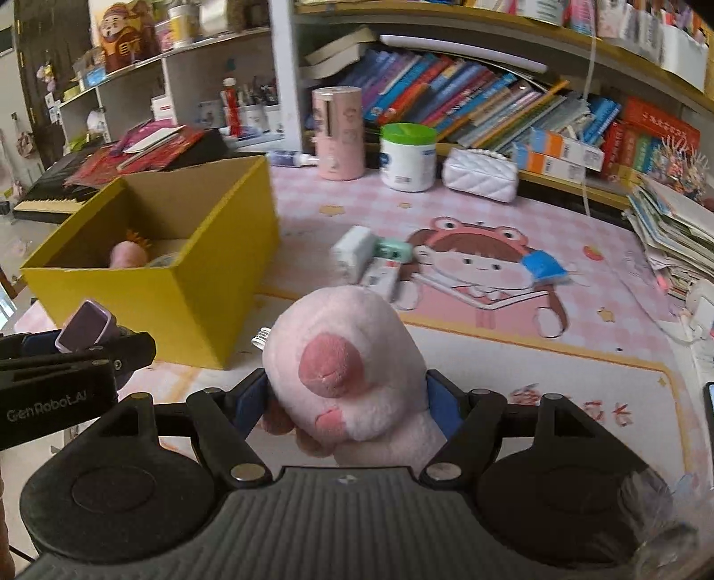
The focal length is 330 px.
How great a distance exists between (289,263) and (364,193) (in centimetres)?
20.7

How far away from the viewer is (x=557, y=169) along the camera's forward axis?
19.27 inches

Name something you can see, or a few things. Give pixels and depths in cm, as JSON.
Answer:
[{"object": "desk", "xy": [513, 357], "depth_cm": 27.8}, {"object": "pink plush pig", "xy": [348, 370], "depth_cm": 10.0}]

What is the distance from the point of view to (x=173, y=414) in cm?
7.9

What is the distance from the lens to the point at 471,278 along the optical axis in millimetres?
360

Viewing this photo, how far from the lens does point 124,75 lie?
79.8 centimetres

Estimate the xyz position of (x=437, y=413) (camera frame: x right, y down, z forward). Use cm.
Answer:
(3.4, 4.3, 11.2)

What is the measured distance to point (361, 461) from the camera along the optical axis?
111 mm

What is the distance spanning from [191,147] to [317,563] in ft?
2.552

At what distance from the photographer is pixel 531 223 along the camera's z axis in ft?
1.484

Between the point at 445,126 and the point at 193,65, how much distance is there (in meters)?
0.727

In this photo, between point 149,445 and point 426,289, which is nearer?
point 149,445

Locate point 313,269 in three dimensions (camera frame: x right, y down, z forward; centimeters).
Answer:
(-3.4, -3.0, 38.1)

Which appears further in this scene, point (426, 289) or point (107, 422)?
point (426, 289)

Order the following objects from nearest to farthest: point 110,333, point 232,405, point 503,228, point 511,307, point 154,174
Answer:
point 232,405 < point 110,333 < point 511,307 < point 154,174 < point 503,228

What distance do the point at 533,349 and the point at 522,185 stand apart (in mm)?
389

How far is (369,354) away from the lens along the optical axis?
106 millimetres

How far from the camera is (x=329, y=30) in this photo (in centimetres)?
53.5
